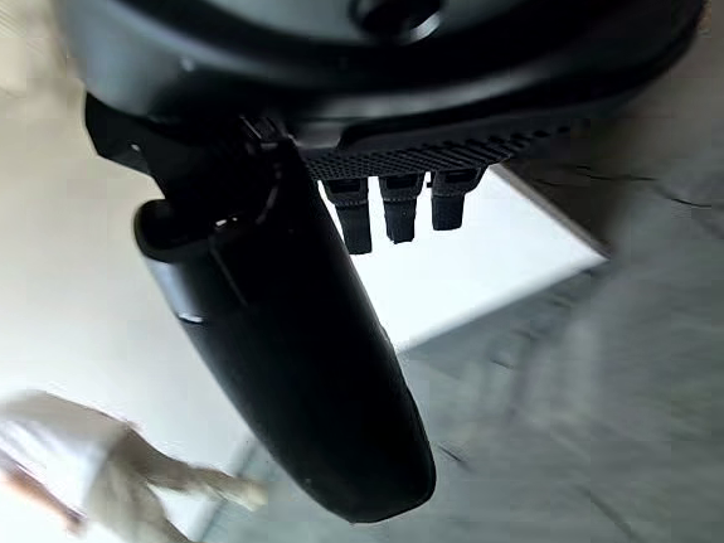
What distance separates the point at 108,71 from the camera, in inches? 2.0 inches.
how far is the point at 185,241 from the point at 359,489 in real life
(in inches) 2.2 inches.
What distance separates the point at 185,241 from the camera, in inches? 2.0 inches.
